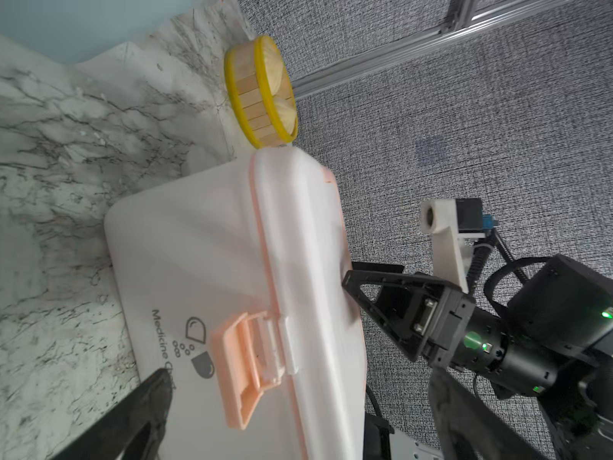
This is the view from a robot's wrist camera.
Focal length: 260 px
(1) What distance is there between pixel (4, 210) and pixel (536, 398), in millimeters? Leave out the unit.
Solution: 421
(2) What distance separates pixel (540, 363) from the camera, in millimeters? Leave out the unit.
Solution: 225
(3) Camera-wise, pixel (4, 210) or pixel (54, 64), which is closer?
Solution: pixel (4, 210)
